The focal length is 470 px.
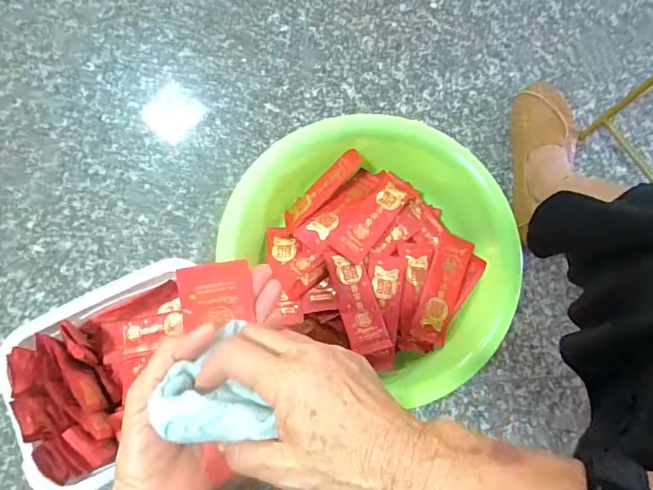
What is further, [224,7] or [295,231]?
[224,7]

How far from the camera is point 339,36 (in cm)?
68.5

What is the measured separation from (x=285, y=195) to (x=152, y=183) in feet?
0.65

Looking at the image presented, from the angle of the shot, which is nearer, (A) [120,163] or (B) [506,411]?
(B) [506,411]

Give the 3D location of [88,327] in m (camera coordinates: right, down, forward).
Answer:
(-0.279, 0.096, 0.547)

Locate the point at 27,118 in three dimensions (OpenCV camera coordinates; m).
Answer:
(-0.432, -0.183, 0.675)

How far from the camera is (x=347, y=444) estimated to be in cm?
22.7

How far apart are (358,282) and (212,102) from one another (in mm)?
346

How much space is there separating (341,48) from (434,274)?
360mm

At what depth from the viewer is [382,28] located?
0.69 metres

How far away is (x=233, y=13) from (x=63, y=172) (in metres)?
0.34

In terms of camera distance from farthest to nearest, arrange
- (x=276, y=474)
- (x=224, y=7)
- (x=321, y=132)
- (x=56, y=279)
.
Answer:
1. (x=224, y=7)
2. (x=56, y=279)
3. (x=321, y=132)
4. (x=276, y=474)

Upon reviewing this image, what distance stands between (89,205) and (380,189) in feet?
1.32

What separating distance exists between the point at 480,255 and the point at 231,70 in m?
0.44

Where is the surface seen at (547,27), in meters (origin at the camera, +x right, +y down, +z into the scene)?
(0.319, -0.315, 0.675)

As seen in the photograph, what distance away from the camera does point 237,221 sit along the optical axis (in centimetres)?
54.9

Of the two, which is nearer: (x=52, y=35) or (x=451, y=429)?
(x=451, y=429)

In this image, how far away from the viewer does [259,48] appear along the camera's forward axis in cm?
68.7

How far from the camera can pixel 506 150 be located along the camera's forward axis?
646 mm

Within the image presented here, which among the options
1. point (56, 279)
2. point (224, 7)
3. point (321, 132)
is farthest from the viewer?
point (224, 7)

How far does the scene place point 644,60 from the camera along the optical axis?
655mm

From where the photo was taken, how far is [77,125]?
67.1 cm

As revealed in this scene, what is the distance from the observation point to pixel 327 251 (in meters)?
0.56
